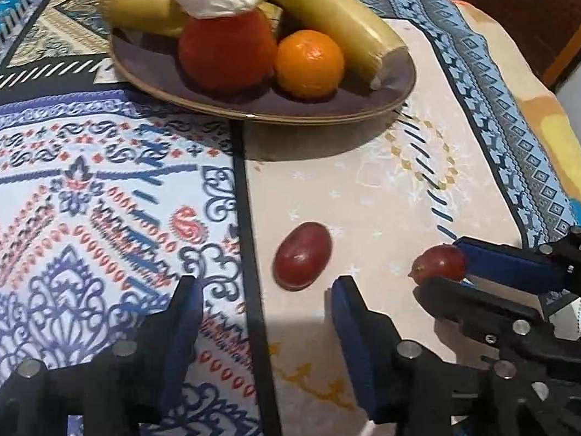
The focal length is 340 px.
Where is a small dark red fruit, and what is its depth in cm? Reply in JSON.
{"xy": [302, 254], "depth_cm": 12.6}
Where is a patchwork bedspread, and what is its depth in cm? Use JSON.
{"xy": [83, 193], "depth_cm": 13.8}
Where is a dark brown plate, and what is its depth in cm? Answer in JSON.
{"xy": [145, 59], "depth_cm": 16.6}
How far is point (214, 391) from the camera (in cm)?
10.8
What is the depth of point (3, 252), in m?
0.119
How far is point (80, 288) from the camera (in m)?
0.119
